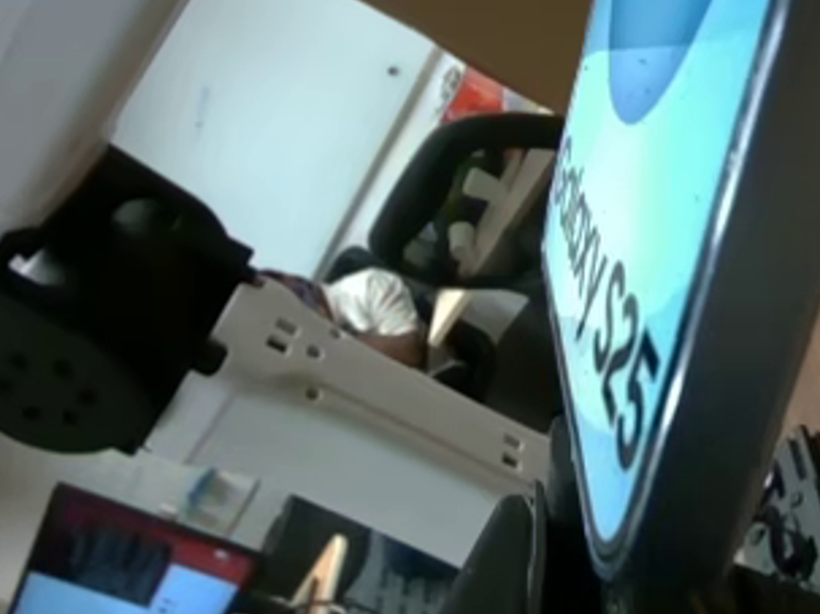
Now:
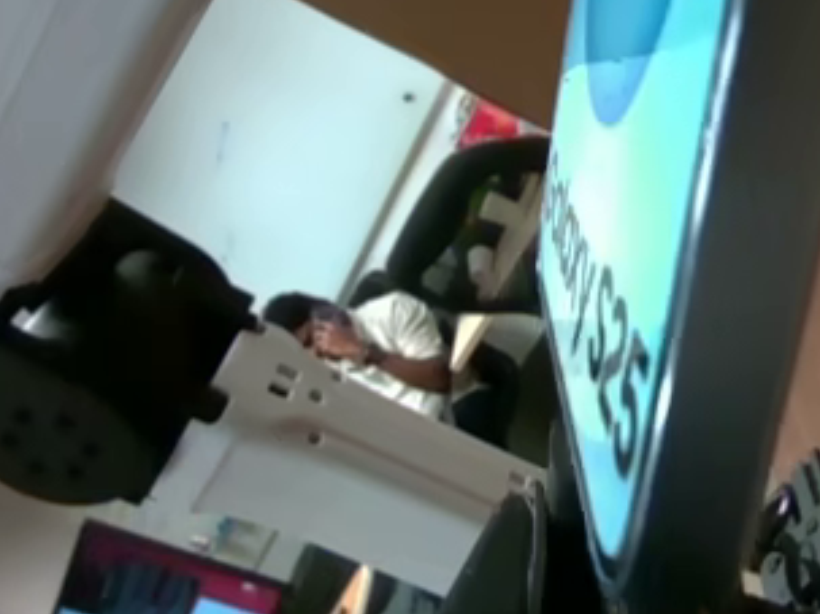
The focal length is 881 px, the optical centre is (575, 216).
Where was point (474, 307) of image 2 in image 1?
[454, 282]
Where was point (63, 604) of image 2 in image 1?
[32, 568]
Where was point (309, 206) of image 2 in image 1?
[291, 178]
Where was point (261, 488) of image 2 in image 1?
[258, 441]
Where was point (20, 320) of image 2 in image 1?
[16, 265]
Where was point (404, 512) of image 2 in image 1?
[401, 467]
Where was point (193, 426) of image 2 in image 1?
[191, 377]
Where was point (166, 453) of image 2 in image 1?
[162, 403]
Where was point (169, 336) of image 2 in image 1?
[170, 283]
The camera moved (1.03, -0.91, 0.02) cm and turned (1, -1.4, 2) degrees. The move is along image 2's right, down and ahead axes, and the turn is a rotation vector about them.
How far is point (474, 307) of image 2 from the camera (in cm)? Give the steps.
Same point in image 1: (454, 282)
Lens distortion: small
Without the rotation = (454, 282) rotated by (-1, 1.4, -2) degrees = (478, 301)
Parallax in y = 301 − 307 = -6 px, too small to triangulate
Estimated depth ≈ 202.6 cm
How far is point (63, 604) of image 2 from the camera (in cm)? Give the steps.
Same point in image 1: (32, 568)
Lens distortion: small
Without the rotation = (32, 568) rotated by (-1, 1.4, -2) degrees = (70, 599)
Parallax in x = 70 − 63 = 7 px, too small to triangulate
Estimated depth ≈ 144.9 cm
